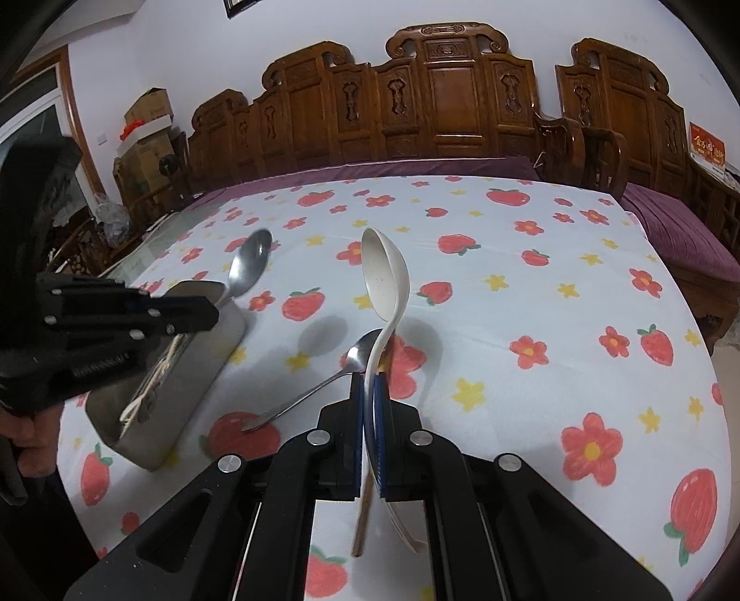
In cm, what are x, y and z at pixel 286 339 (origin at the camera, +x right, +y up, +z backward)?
(-8.0, -2.7, -27.4)

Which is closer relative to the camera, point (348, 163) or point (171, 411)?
point (171, 411)

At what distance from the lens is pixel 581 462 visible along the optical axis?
0.132m

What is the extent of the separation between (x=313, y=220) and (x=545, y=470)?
18.73 inches

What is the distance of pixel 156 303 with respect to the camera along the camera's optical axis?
0.133 m

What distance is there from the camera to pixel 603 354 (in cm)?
18.4

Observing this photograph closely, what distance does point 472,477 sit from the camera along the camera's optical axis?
6.6 cm

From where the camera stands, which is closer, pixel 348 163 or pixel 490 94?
pixel 490 94

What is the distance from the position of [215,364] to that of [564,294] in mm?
360

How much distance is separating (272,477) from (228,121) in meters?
1.912

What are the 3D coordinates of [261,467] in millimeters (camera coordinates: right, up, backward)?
(-32, -46, -71)

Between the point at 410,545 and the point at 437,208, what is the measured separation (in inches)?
17.03

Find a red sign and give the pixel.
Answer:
(706, 149)

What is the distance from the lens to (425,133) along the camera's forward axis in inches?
40.03

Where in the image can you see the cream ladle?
[386, 282]

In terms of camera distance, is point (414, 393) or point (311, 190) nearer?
point (414, 393)

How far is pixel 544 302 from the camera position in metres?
0.242

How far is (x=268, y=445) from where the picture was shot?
0.192 metres

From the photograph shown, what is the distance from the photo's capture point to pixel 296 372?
241 mm
